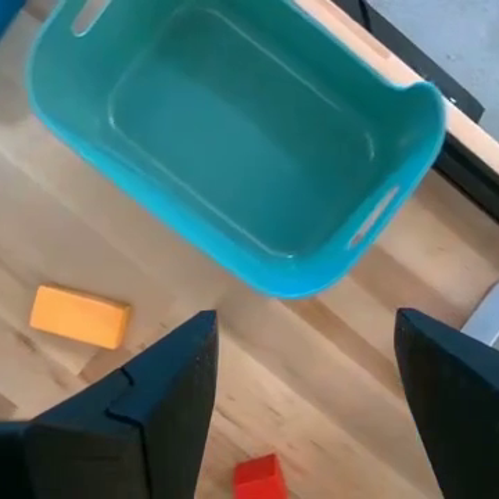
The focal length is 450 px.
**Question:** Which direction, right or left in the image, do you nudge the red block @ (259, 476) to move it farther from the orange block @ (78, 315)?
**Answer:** right

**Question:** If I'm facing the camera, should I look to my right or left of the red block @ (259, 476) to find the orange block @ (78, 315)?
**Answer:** right

